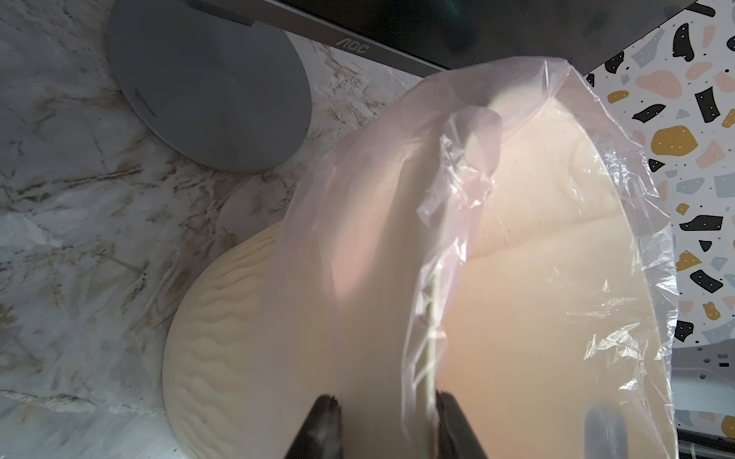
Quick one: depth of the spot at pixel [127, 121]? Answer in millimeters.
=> 308 millimeters
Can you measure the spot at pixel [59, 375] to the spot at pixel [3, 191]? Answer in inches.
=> 4.9 inches
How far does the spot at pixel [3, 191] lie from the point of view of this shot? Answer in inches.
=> 10.1 inches
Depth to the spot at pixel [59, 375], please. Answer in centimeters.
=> 26.1 centimeters
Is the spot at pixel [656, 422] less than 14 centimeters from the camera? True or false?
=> false
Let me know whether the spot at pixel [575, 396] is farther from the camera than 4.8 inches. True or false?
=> true
